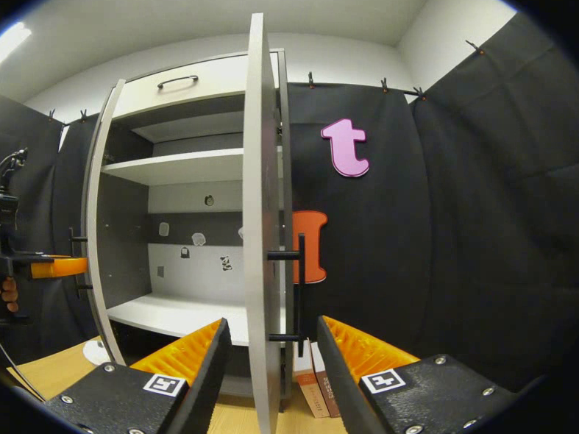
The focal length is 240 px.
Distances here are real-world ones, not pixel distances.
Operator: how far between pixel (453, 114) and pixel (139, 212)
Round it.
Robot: 127cm
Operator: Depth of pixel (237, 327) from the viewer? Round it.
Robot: 49cm
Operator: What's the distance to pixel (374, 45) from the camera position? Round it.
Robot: 169cm
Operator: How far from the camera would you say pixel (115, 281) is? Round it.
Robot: 51cm
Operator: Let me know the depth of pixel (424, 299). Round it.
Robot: 80cm
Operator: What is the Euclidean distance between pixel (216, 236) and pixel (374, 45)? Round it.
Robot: 255cm
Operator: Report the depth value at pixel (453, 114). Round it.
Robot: 72cm
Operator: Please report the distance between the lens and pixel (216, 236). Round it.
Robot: 71cm
